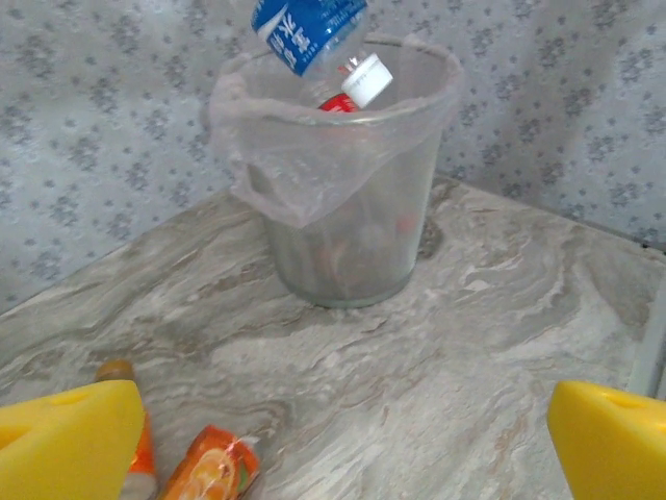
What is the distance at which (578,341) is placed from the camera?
1.642 feet

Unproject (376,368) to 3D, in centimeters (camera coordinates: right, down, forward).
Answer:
(4.5, 13.9, 48.3)

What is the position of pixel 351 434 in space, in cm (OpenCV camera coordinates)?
(1.4, 19.2, 42.5)

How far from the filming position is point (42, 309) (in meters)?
0.570

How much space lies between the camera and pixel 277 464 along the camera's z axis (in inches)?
15.97

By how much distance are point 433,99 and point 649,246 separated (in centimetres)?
54.9

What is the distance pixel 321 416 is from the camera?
44.2 cm

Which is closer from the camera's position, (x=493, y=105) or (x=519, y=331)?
(x=519, y=331)

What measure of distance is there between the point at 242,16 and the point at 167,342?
0.537 m

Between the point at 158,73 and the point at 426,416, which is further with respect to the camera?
the point at 158,73

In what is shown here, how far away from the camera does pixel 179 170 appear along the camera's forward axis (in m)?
0.702

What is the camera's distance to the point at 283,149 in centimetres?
35.6

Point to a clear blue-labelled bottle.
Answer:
(306, 27)

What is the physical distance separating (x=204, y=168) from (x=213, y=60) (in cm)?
18.2

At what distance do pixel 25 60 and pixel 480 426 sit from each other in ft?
2.186

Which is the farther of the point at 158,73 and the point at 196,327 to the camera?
the point at 158,73

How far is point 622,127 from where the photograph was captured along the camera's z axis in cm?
62.5

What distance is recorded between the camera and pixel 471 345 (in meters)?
0.502
